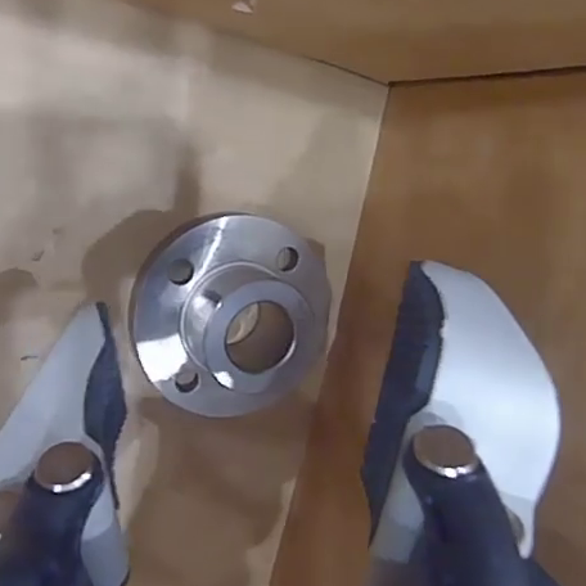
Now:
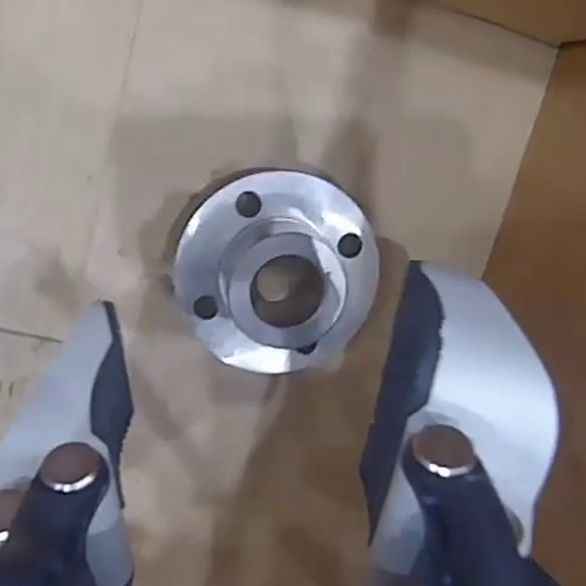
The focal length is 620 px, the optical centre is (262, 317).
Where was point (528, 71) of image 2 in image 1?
[364, 110]
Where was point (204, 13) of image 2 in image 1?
[29, 58]
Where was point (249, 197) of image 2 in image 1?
moved
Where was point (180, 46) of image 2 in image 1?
[4, 95]
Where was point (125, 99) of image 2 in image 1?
out of view
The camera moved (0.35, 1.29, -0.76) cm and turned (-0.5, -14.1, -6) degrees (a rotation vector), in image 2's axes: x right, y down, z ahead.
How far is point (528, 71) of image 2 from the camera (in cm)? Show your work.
Match in image 1: (364, 110)
Lens distortion: too large to triangulate
Depth by eye ≈ 16.5 cm
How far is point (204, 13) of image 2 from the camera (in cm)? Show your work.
Match in image 1: (29, 58)
Lens distortion: small
With the camera's turn undone = (29, 58) rotated by (0.5, 14.1, 6) degrees = (217, 51)
Shift in y = 51 − 13 = 38 px
Pixels from centre = 51 − 317 = -266 px
Depth = (focal length × move down − pixels from centre × move ahead) ÷ shift = (620 × 1.29 − (-266) × (-0.76)) ÷ 38 = (799.8 − 202.16) ÷ 38 = 597.64 ÷ 38 = 15.7 cm
